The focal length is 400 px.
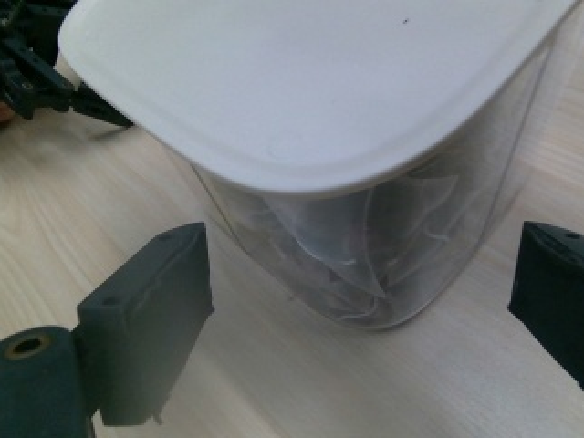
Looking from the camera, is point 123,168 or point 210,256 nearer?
point 210,256

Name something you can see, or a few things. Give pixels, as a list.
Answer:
- rounded white lid [323,83]

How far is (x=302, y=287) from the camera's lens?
0.17 meters

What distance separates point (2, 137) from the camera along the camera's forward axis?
0.33 m

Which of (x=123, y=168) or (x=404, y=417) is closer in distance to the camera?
(x=404, y=417)

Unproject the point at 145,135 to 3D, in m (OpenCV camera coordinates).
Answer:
(-0.106, -0.060, 0.297)

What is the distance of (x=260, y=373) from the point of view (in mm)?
175

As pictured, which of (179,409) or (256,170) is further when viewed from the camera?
(179,409)

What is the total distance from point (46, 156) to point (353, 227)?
28.1 cm

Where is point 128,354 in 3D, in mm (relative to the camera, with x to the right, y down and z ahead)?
(-26, 22, 66)

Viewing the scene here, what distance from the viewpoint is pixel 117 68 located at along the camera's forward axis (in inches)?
5.16

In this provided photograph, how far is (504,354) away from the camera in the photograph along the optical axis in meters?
0.16

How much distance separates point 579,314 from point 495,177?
8.0cm

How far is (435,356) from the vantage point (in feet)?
0.53

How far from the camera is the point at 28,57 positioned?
261 mm

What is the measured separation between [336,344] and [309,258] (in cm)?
5.4

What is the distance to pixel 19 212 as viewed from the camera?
0.27 metres
